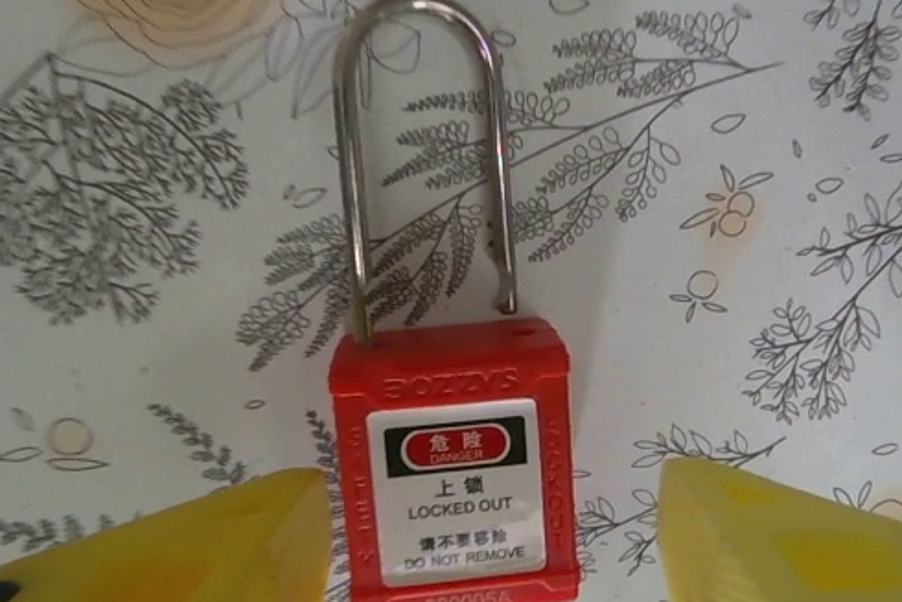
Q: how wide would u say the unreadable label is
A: Approx. 0.027 m.
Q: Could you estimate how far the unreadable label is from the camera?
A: Approx. 0.116 m.
